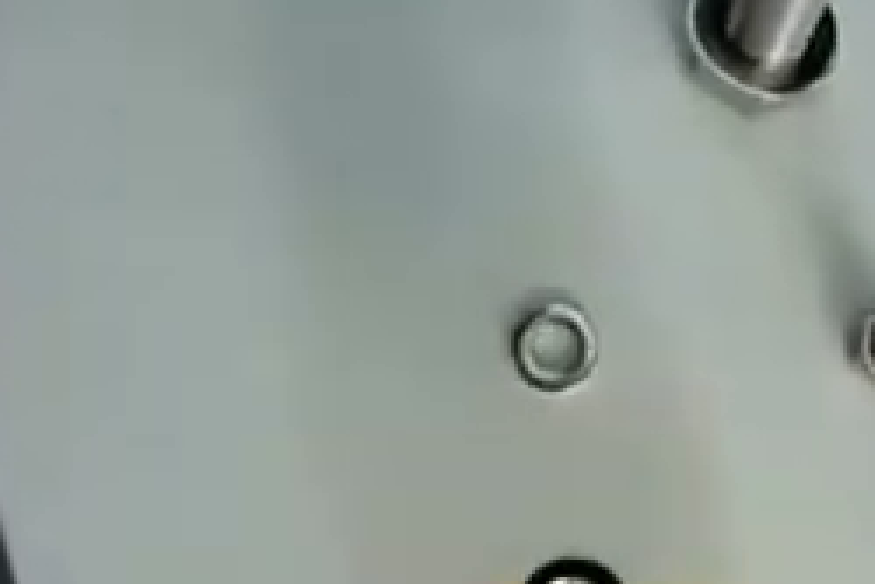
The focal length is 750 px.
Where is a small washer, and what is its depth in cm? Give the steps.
Pixel: (554, 344)
Endpoints: (516, 366), (594, 327)
Size in pixels = √((594 − 516)² + (366 − 327)²) = 87 px
True size ≈ 1.9 cm
Distance from the camera = focal length × true size / size in pixels = 750 × 1.9 / 87 = 16.4 cm
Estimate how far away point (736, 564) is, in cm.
14.9
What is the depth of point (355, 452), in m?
0.16
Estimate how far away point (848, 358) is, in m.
0.15
